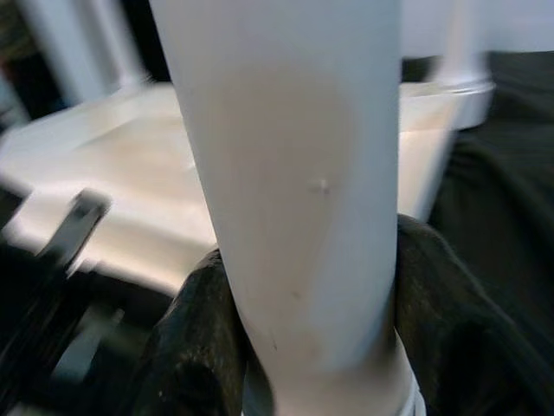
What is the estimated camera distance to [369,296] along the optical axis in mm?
64

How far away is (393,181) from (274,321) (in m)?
0.032

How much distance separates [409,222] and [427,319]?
0.071ft

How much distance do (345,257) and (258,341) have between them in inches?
1.00

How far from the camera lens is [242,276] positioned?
0.062m

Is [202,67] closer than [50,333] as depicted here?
Yes

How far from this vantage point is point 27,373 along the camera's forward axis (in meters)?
0.105

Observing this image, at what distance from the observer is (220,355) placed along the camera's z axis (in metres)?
0.061

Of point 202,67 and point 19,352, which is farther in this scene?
point 19,352

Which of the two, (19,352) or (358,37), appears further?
(19,352)

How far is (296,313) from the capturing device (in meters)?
0.062

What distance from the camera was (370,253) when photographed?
6.1cm

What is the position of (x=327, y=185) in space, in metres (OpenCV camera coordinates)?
(0.008, -0.003, 0.054)

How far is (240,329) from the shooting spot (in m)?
0.070

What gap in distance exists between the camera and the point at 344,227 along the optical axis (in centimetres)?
5.7

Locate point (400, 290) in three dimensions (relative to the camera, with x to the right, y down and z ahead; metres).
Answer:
(0.025, 0.018, 0.070)

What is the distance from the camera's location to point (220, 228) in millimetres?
61

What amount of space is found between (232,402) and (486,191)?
296 mm

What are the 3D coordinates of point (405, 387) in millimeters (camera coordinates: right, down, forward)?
(30, 43, 80)

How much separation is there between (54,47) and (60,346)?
929mm

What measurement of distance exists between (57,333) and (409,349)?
0.357 feet
